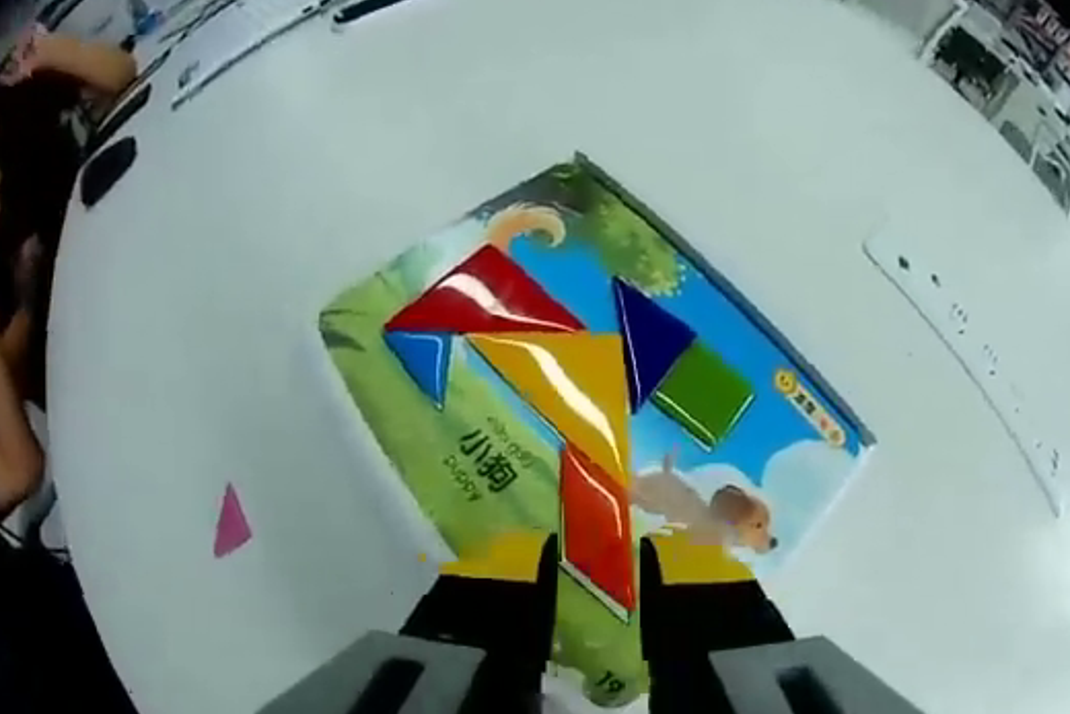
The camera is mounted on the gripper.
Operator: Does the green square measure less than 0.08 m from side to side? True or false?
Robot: true
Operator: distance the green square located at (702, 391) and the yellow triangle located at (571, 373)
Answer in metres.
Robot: approximately 0.052 m
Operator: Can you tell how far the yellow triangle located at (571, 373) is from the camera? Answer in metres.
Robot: approximately 0.164 m
